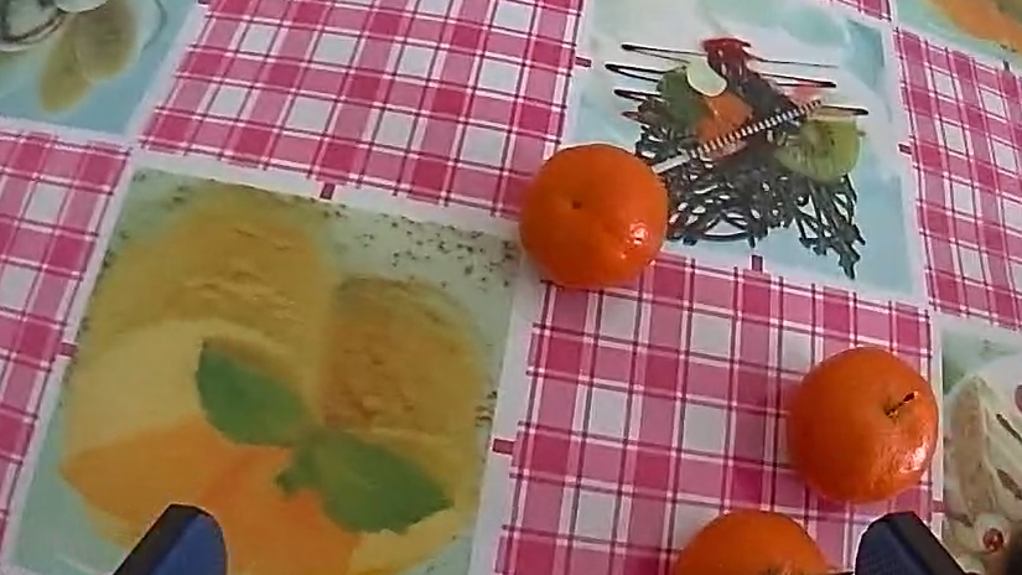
Input: I'd like the distance from the camera to the orange at 593,207. Report lengths in cm. Digits only.
Output: 18.2
Input: Do you know how wide the orange at 593,207 is (cm)? Digits only.
Output: 3.6
